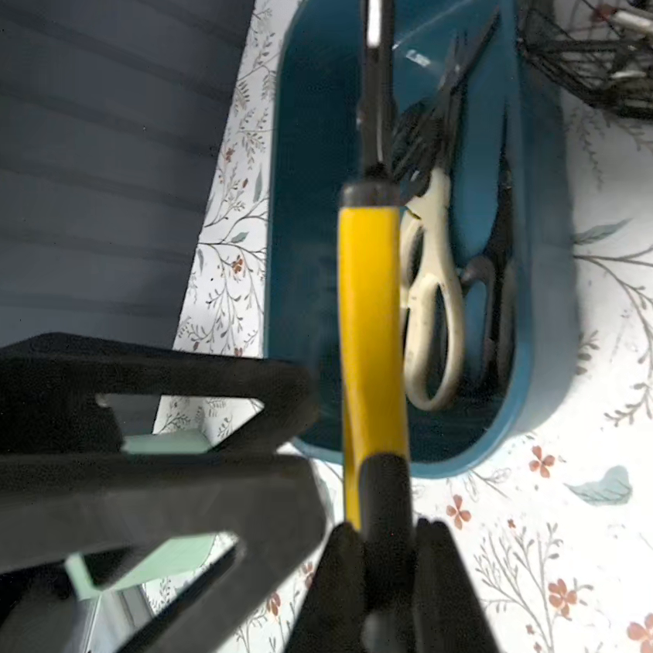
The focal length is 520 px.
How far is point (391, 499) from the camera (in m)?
0.088
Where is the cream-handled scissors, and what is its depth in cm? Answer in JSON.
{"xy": [431, 288], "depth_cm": 27.4}
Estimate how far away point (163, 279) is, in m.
0.549
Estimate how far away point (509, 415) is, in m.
0.174
